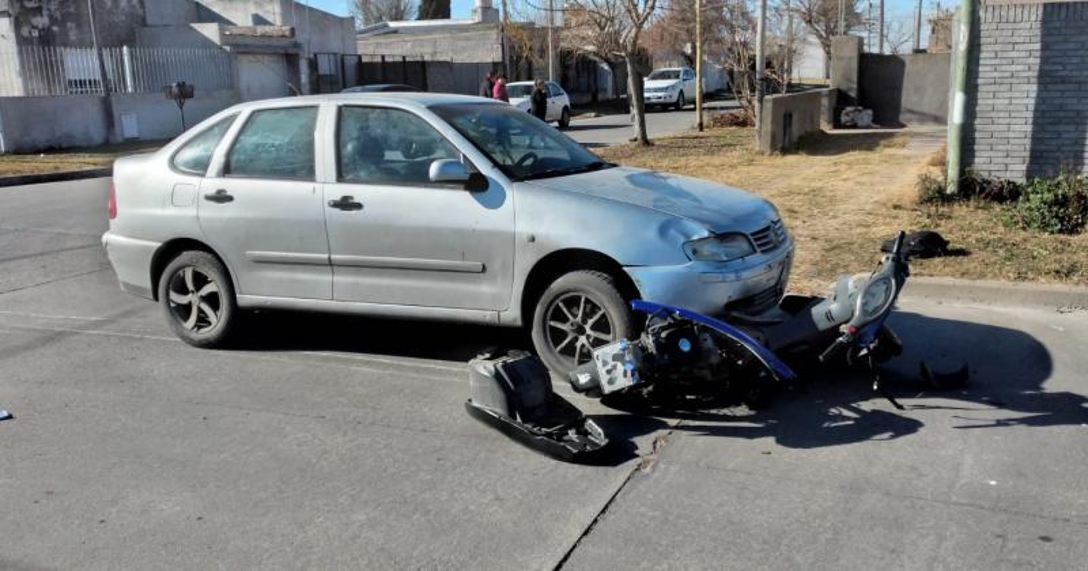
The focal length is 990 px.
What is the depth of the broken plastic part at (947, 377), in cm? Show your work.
Endpoints: (919, 375), (970, 377)
Real size ≈ 28.2 cm
Apparent size = √((970 - 919)² + (377 - 375)²) = 51 px
Distance from the camera = focal length × real size / apparent size = 990 × 28.2 / 51 = 547.4 cm
